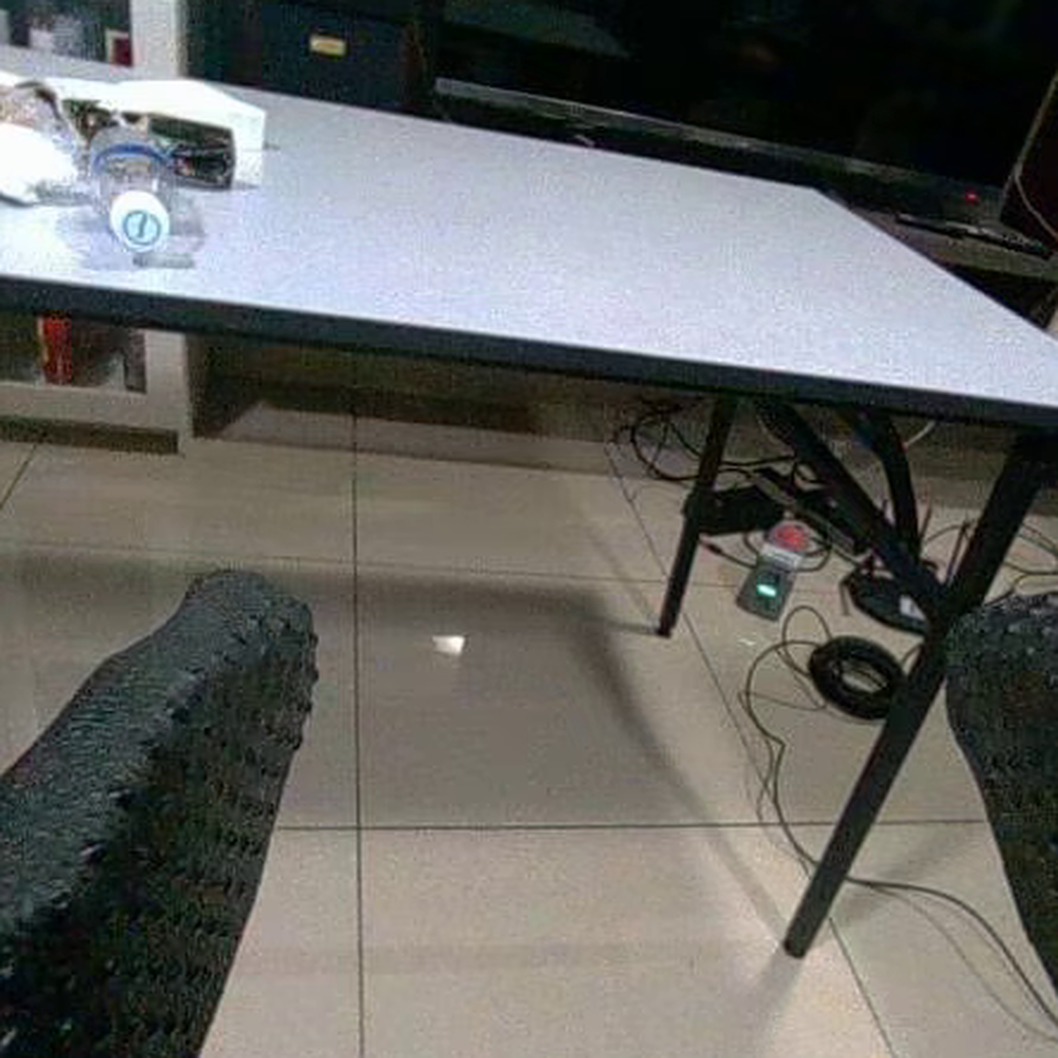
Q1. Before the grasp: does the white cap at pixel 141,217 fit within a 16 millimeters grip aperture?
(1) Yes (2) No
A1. (2) No

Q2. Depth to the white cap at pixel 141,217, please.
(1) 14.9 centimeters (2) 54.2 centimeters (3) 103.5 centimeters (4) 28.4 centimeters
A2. (2) 54.2 centimeters

